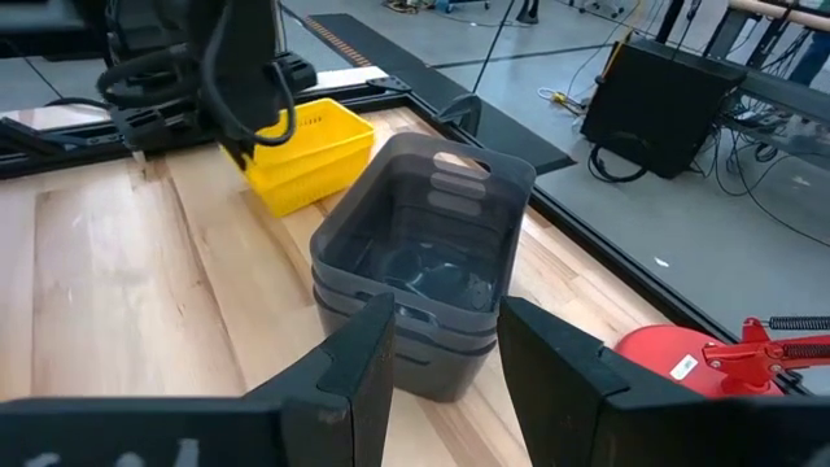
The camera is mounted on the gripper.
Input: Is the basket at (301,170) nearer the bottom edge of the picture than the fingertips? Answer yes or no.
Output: No.
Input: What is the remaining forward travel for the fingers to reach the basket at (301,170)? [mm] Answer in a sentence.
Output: The approach-axis offset between the TCP and the basket at (301,170) is 370 millimetres.
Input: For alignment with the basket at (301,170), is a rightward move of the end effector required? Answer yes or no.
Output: No
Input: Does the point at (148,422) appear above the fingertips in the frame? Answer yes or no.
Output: No.
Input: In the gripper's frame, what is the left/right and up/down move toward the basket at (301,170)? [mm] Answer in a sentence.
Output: To center the basket at (301,170) on the tool axis, the gripper moves 136 millimetres left and 40 millimetres down.
